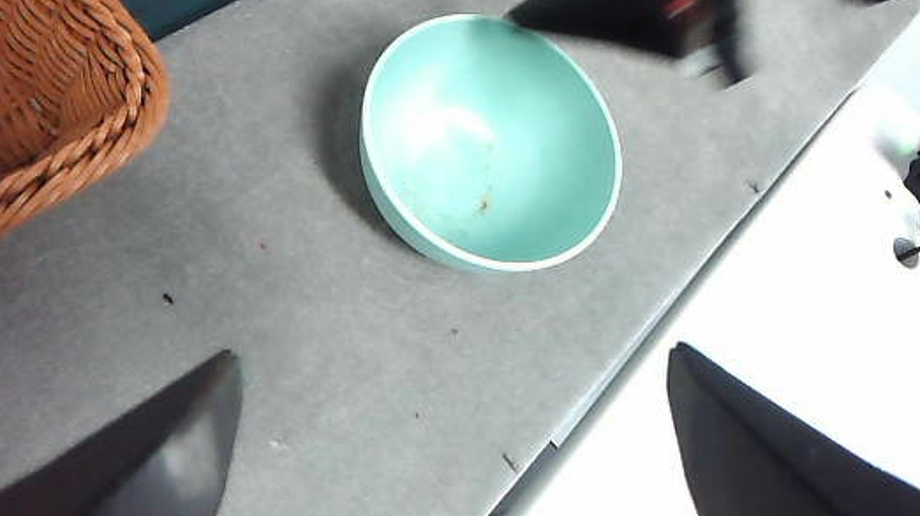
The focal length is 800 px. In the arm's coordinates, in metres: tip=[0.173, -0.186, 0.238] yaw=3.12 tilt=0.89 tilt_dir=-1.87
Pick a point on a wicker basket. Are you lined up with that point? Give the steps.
Wicker basket: at (39, 80)
Spot straight below the gripper: (281, 510)
Error right in the picture ≈ -0.113 m
Error up in the picture ≈ 0.153 m
Picture right, in the arm's axes = (cos(yaw), sin(yaw)) = (cos(3.12), sin(3.12)) = (-1.000, 0.022)
Picture up, in the arm's axes = (-sin(yaw), cos(yaw)) = (-0.022, -1.000)
Move = error right * picture right + error up * picture up = -0.113 * (-1.000, 0.022) + 0.153 * (-0.022, -1.000) = (0.110, -0.155) m
Target = tip + move = (0.173, -0.186) + (0.110, -0.155) = (0.283, -0.341) m
Distance to move = sqrt(0.110^2 + (-0.155)^2) = 0.190 m
Lined up (within 0.02 m)? 0.190 >= 0.02, so no
